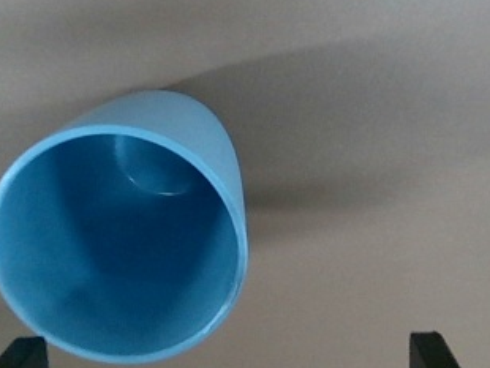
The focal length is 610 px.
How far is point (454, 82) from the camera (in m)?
0.285
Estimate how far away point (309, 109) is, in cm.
28.8
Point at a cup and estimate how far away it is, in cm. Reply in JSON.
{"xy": [117, 253], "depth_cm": 24.7}
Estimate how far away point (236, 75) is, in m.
0.284
